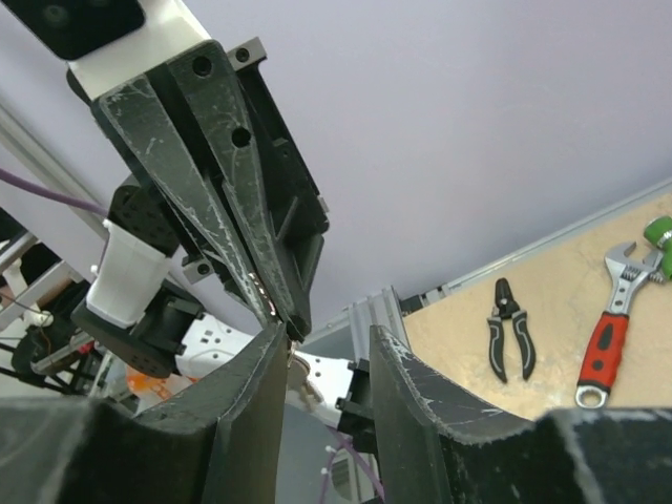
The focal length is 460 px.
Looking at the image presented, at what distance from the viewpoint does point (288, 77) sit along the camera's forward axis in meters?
0.600

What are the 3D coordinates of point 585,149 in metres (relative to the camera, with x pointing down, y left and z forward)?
(-0.154, -0.376, 0.687)

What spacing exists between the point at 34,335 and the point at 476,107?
1.515 m

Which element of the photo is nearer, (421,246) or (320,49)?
(320,49)

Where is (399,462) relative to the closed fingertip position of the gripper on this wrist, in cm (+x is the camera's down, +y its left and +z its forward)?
(0.5, -1.2, -7.6)

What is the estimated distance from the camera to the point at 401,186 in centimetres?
70.3

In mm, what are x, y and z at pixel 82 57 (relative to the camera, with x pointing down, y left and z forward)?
(-78, 102, 182)

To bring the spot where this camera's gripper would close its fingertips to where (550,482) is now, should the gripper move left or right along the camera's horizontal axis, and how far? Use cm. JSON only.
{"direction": "right", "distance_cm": 1.7}

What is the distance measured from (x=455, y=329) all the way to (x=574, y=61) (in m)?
0.404

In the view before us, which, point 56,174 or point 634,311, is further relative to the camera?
point 56,174

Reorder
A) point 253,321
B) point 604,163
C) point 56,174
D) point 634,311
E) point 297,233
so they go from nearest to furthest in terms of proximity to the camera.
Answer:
point 297,233
point 634,311
point 56,174
point 604,163
point 253,321

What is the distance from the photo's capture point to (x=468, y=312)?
0.689m

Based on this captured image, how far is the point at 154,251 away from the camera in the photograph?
0.365 m

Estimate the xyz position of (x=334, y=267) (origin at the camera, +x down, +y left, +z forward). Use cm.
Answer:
(2.6, 0.3, 78.4)

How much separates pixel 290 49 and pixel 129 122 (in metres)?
0.454

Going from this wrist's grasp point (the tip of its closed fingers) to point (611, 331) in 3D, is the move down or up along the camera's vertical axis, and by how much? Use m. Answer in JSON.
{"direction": "down", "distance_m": 0.066}

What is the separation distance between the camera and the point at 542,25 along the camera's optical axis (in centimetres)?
58.5

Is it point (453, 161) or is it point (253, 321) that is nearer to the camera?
point (453, 161)

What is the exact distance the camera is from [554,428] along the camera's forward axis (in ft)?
0.106

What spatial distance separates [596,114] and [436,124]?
235 mm

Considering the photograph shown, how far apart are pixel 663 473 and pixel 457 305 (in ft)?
2.317

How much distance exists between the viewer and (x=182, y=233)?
0.737 ft

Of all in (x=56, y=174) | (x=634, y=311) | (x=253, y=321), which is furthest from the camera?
(x=253, y=321)

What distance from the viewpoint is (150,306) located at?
505mm

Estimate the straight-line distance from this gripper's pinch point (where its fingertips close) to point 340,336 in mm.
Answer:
660

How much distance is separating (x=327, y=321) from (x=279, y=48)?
0.473 meters

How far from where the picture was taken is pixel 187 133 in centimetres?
18.4
